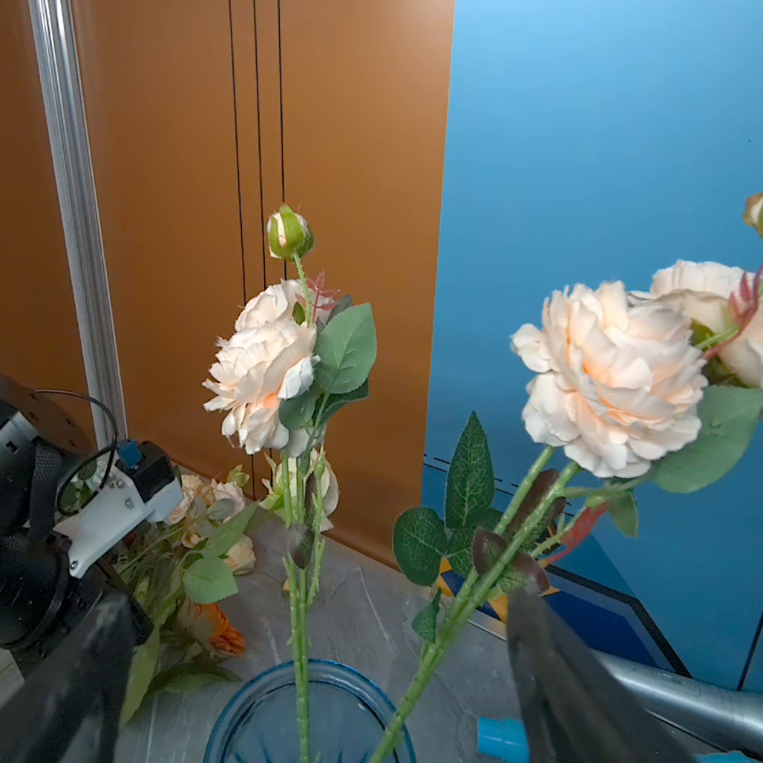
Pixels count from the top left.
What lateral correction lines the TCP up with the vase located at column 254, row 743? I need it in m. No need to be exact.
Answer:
0.04 m left
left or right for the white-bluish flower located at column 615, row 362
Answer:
right
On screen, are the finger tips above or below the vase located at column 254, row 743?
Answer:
above
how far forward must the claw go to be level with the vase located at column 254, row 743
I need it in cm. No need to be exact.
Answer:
8 cm
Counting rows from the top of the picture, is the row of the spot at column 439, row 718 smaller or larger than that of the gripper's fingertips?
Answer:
larger
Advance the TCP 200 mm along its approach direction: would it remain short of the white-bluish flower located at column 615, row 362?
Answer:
no
